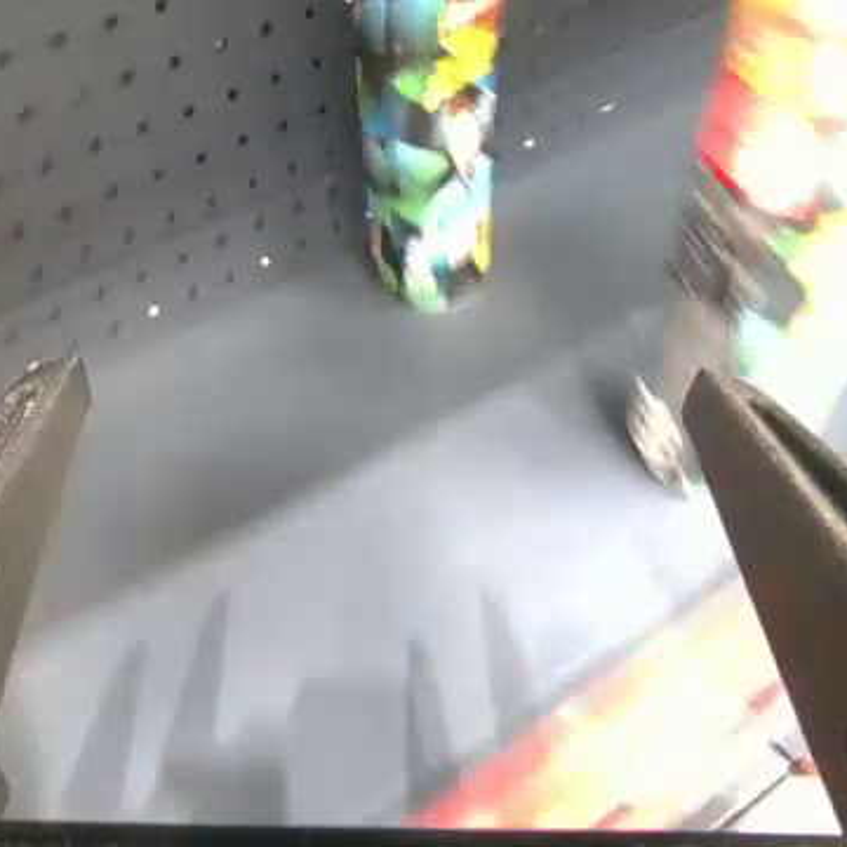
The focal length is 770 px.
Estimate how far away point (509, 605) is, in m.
0.306
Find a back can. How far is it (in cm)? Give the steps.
Pixel: (422, 142)
Edge pixels: (363, 156), (490, 156)
Apparent size = 490 - 363 = 127 px
True size ≈ 6.3 cm
Depth = focal length · true size / apparent size = 770 · 6.3 / 127 = 38.2 cm
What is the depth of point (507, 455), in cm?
35.7
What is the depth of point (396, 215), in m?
0.395
